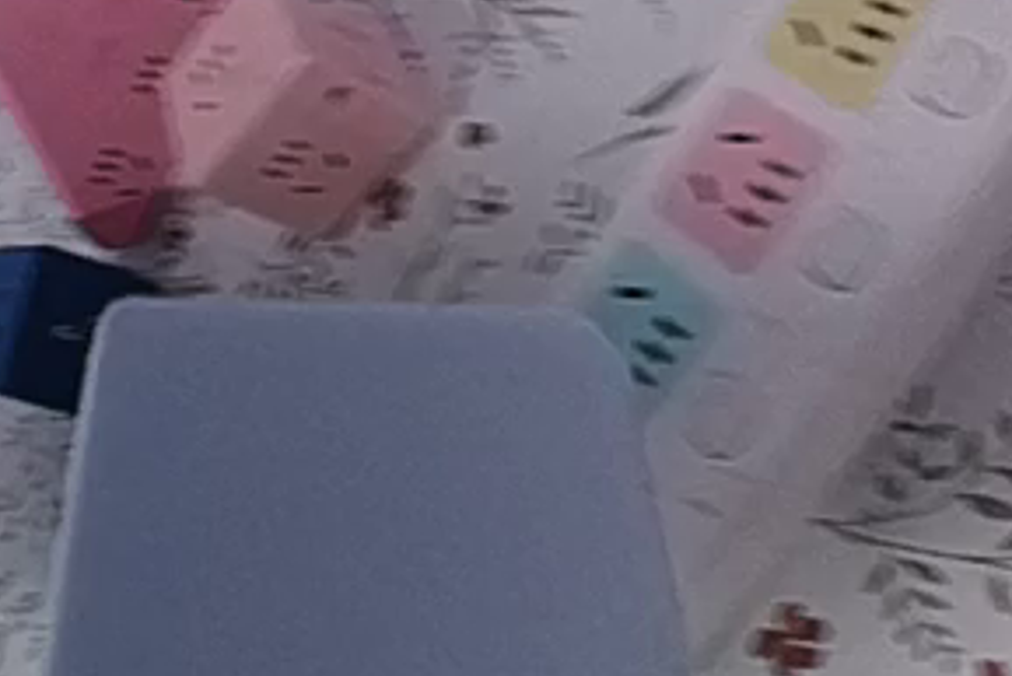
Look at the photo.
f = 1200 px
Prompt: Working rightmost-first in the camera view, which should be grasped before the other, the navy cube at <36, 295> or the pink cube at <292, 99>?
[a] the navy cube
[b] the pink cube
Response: b

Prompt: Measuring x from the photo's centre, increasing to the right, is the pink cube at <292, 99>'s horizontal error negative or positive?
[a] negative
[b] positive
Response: a

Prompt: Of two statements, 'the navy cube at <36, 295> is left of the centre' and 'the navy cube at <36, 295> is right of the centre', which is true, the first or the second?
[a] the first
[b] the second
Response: a

